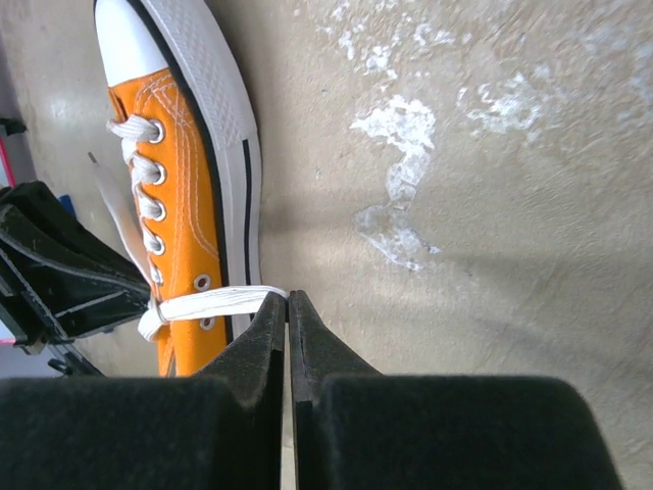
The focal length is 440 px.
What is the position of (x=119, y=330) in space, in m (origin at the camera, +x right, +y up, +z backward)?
(-0.217, -0.089, -0.447)

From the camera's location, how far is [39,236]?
26.1cm

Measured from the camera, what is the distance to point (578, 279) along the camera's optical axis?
127mm

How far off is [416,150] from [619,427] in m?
0.100

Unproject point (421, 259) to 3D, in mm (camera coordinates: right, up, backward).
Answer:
(33, -5, -160)

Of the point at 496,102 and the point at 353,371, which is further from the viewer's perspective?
the point at 496,102

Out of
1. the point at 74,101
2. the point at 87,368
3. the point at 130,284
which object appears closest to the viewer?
the point at 130,284

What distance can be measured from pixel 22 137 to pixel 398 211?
519mm

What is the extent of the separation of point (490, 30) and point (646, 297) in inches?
3.16

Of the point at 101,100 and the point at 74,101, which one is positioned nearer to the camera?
the point at 101,100

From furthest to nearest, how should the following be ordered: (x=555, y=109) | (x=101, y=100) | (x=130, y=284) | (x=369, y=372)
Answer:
(x=101, y=100) > (x=130, y=284) > (x=555, y=109) > (x=369, y=372)

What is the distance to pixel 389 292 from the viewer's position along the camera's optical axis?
0.575 ft

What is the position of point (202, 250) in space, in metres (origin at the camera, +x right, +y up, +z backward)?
(-0.056, -0.003, -0.198)

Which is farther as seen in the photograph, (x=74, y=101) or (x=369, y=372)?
(x=74, y=101)

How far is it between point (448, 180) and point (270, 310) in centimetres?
7.1

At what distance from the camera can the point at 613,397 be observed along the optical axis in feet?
0.422

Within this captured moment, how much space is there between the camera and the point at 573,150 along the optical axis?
11.8cm

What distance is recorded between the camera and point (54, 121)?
15.74 inches

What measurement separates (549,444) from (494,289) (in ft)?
0.388

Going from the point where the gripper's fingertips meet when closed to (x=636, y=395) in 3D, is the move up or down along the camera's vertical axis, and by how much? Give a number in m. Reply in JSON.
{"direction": "down", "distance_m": 0.023}

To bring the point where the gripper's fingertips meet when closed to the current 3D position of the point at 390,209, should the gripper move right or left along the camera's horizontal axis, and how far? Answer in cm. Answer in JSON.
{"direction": "right", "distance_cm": 3.6}

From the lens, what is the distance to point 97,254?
28.4 cm

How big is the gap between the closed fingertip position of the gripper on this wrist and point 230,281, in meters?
0.068

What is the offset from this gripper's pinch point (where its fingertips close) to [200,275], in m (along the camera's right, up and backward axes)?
(-0.045, 0.004, -0.051)

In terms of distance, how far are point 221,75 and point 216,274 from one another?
8.8 cm

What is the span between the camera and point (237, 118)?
0.620ft

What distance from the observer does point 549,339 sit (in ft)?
0.449
